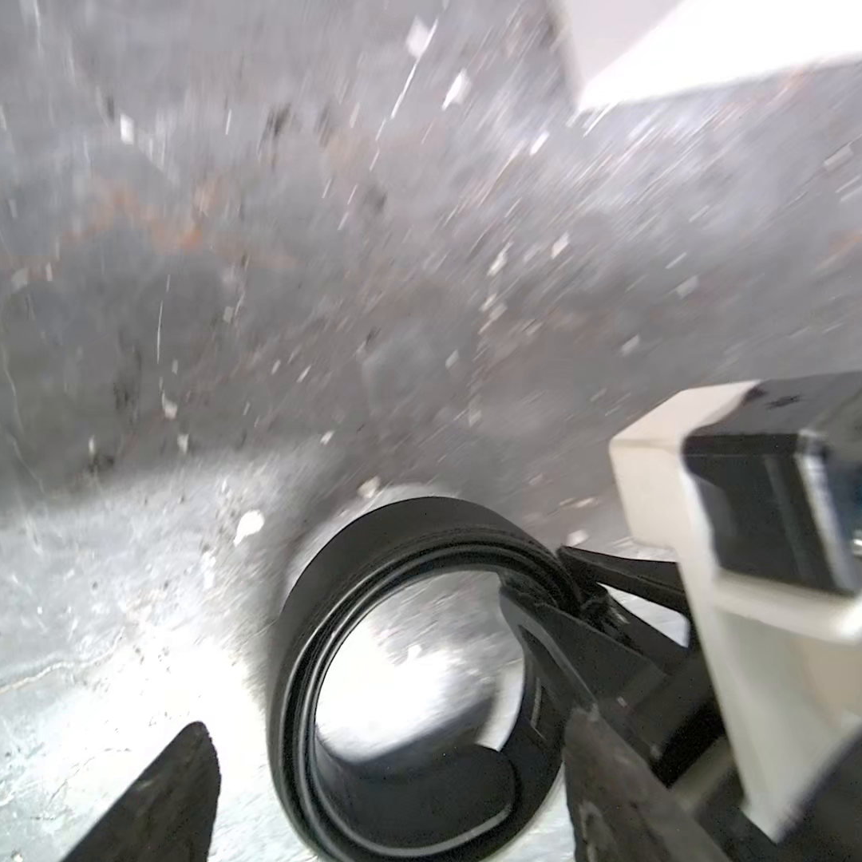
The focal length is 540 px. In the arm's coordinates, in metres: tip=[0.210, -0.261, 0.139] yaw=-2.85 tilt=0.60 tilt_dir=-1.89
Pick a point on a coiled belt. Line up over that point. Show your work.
Coiled belt: pixel (291, 689)
Where the gripper would land: (303, 641)
Gap right in the image ≈ -0.003 m
Gap up in the image ≈ -0.015 m
Image right, in the arm's axes = (cos(yaw), sin(yaw)) = (cos(-2.85), sin(-2.85)) = (-0.958, -0.287)
Image up, in the arm's axes = (-sin(yaw), cos(yaw)) = (0.287, -0.958)
Move = gap right × image right + gap up × image up = -0.003 × (-0.958, -0.287) + (-0.015) × (0.287, -0.958) = (-0.001, 0.015) m
Target = tip + move = (0.210, -0.261) + (-0.001, 0.015) = (0.209, -0.246) m
Length of the move = √((-0.001)² + 0.015²) = 0.015 m
Lined up already (within 0.02 m)? 0.015 < 0.02, so yes
